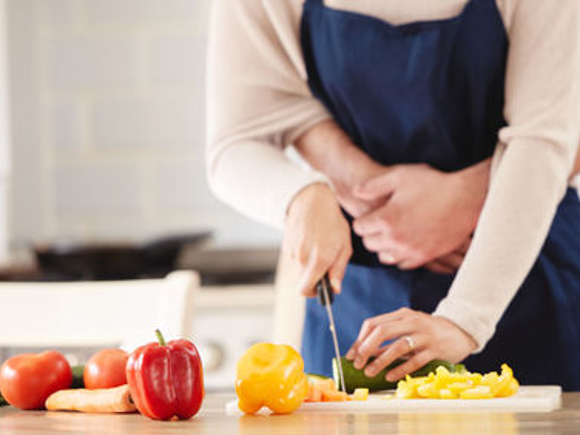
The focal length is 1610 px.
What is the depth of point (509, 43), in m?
2.266
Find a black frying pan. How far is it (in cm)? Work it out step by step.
Pixel: (113, 258)
Edges: (37, 264), (210, 235)
Span in the image = sqrt((210 - 37)^2 + (264 - 235)^2) = 175 px
True span ≈ 36.5 cm
Distance = focal length * true span / span in the image = 1610 * 36.5 / 175 = 335.8 cm
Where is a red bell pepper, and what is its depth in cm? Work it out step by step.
Pixel: (165, 380)
Edges: (156, 330), (179, 418)
Span in the image = sqrt((179 - 156)^2 + (418 - 330)^2) = 91 px
True span ≈ 10.0 cm
Distance = focal length * true span / span in the image = 1610 * 10.0 / 91 = 176.9 cm
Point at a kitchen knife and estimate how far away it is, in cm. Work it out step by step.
Pixel: (327, 306)
Edges: (324, 275), (344, 391)
Span in the image = sqrt((344 - 324)^2 + (391 - 275)^2) = 118 px
True span ≈ 15.5 cm
Distance = focal length * true span / span in the image = 1610 * 15.5 / 118 = 211.5 cm
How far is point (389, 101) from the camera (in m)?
2.313
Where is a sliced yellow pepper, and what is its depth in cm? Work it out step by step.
Pixel: (458, 384)
Edges: (397, 387), (519, 383)
Span in the image = sqrt((519 - 397)^2 + (387 - 383)^2) = 122 px
True span ≈ 14.3 cm
Distance = focal length * true span / span in the image = 1610 * 14.3 / 122 = 188.7 cm
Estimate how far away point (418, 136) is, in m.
2.323
